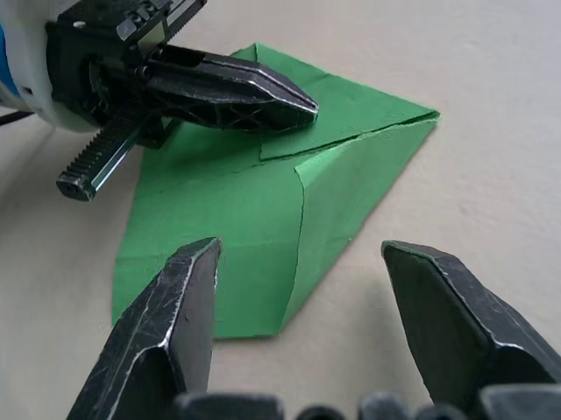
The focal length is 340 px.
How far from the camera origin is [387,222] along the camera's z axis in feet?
0.39

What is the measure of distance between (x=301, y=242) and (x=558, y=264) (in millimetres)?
73

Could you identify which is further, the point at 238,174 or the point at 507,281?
the point at 238,174

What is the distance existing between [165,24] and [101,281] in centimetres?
11.7

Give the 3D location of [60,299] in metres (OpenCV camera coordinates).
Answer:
(-0.105, 0.044, 0.161)

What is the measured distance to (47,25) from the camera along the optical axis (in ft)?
0.42

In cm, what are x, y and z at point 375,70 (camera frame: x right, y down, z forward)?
(4.1, -5.9, 14.6)

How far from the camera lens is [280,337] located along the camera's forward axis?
0.375ft

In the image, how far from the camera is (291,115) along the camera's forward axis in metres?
0.14

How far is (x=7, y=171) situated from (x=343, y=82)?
230mm

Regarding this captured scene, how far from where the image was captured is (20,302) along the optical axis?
170mm

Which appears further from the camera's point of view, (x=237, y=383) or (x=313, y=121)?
(x=313, y=121)

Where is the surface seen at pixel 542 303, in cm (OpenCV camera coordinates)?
(7.0, 2.6, 9.0)

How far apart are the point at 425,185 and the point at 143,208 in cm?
12.8

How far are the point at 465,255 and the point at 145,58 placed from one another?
0.447 ft

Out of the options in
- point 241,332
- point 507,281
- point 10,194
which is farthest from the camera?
point 10,194

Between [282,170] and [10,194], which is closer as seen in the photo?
[282,170]

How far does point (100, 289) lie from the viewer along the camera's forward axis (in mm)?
156

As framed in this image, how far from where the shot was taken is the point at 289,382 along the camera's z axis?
107mm

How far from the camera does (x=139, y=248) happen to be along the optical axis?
0.519ft

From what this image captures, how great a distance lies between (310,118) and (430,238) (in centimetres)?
6.6

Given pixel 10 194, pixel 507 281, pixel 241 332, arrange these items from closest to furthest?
pixel 507 281 → pixel 241 332 → pixel 10 194

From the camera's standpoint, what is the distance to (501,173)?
111 millimetres
